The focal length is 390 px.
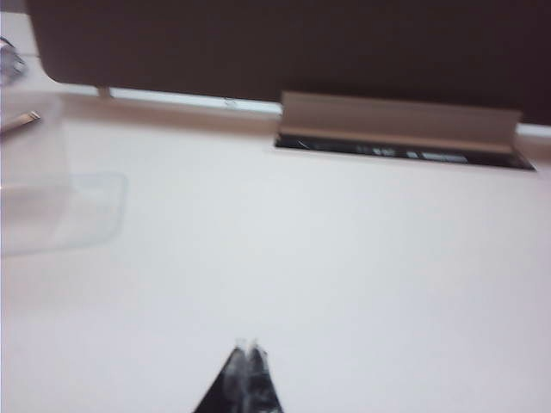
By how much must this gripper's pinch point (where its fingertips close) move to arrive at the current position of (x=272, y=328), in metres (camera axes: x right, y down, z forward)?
(0.003, 0.056, 0.201)

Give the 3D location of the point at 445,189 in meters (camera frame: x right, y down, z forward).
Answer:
(0.212, -0.020, 0.505)

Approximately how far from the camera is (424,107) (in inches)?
24.17

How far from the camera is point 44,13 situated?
0.608 meters

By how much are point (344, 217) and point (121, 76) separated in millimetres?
461

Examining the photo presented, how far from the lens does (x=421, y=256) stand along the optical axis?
385 millimetres

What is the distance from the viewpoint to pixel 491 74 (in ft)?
1.937

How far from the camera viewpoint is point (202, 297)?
31.8 centimetres

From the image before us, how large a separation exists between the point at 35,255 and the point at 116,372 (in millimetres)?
155

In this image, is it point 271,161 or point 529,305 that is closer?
point 529,305

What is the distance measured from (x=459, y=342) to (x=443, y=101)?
17.21 inches

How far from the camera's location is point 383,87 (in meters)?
0.619

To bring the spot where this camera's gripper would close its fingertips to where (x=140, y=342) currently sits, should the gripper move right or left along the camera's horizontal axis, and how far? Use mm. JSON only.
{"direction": "left", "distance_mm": 90}

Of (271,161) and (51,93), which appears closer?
(271,161)

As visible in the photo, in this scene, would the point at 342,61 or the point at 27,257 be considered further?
the point at 342,61

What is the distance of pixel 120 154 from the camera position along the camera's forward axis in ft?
1.701

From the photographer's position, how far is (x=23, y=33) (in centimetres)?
106.5

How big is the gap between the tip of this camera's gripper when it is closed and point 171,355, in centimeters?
19.8

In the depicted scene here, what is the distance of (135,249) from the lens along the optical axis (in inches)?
14.27

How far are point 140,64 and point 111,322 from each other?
47.9cm

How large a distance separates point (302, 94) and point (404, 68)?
0.519 ft

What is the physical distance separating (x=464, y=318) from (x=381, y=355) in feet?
0.283

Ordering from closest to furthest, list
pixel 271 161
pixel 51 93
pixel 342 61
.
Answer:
pixel 271 161 < pixel 342 61 < pixel 51 93

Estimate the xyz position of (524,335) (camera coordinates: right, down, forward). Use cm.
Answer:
(19.3, 10.3, 31.1)

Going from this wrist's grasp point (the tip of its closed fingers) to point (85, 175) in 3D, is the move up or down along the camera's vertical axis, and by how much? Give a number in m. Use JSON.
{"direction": "up", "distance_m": 0.072}

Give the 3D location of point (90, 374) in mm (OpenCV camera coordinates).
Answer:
(-123, 110, 254)

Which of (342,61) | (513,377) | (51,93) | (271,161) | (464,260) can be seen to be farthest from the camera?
(51,93)
